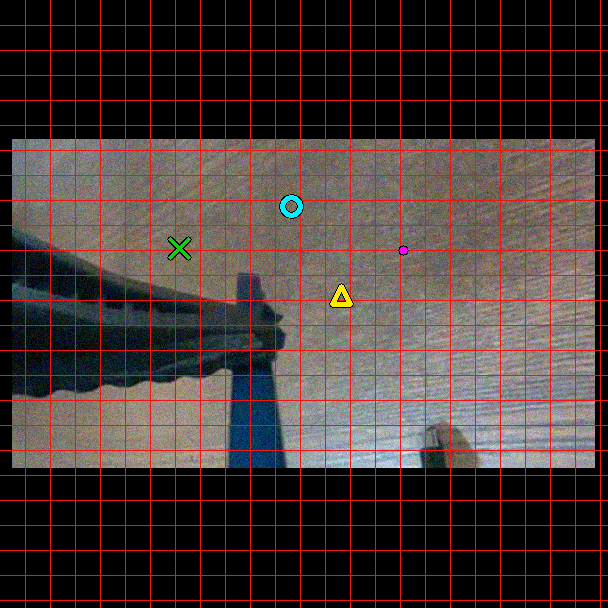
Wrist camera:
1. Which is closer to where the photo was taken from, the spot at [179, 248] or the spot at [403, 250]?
spot at [403, 250]
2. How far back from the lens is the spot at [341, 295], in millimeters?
243
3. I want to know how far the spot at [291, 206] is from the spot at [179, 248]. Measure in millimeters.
99
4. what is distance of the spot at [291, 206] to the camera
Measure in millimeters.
260
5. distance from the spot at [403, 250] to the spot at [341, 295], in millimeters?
37
